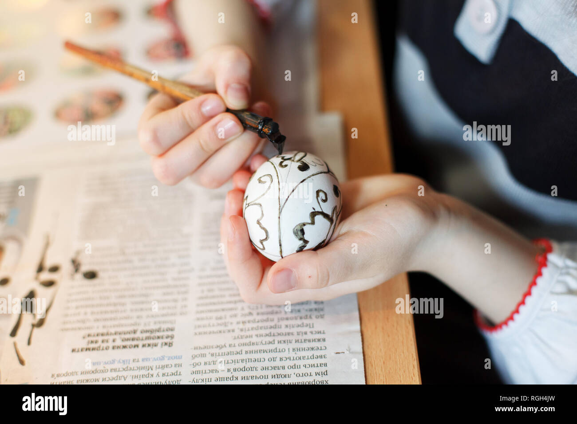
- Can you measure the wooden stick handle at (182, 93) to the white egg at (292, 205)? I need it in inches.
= 3.5
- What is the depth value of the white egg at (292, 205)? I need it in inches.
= 8.2
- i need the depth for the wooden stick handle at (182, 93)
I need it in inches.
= 9.7
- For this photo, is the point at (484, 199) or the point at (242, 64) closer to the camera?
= point at (242, 64)
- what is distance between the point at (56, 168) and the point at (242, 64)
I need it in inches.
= 5.5
